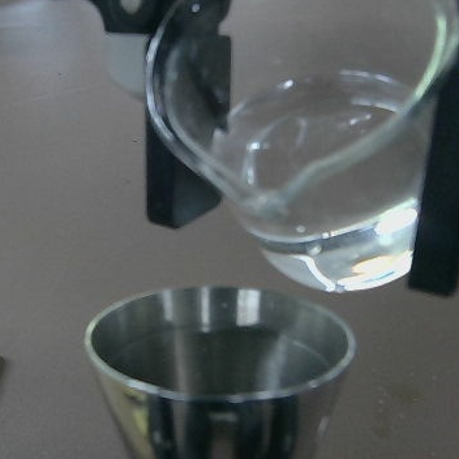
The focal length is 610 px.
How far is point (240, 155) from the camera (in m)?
0.103
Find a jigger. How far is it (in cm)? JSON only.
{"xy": [219, 377], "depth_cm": 13.7}
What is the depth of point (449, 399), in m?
0.300
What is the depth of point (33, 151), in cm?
52.9
